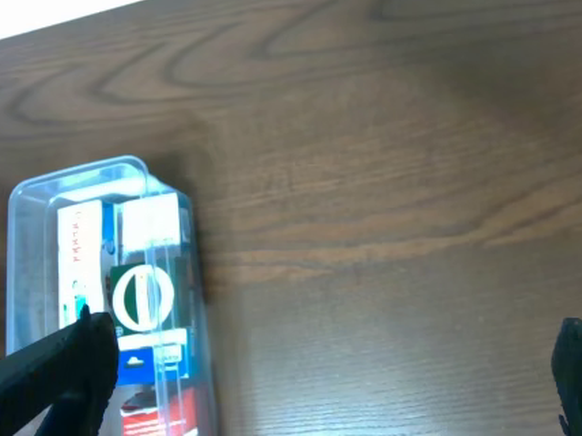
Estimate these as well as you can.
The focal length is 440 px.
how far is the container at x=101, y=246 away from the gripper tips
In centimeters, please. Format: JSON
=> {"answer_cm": 36.7}
